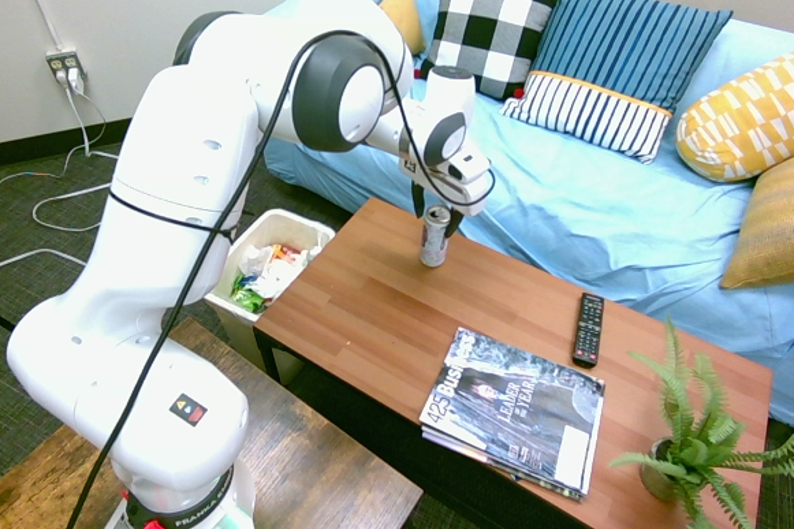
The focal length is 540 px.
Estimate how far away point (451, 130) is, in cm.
83.7
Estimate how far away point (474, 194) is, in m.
0.955
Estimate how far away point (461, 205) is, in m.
0.994
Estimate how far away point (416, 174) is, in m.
1.064
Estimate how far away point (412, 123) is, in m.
0.841
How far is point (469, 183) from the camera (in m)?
0.947
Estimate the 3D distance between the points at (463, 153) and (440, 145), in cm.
12.9
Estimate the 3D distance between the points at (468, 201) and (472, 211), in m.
0.020
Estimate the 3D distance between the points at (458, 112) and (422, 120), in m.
0.067
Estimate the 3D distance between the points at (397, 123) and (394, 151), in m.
0.048
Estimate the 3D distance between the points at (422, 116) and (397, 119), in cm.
4.2
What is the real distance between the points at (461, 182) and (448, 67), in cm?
19.7
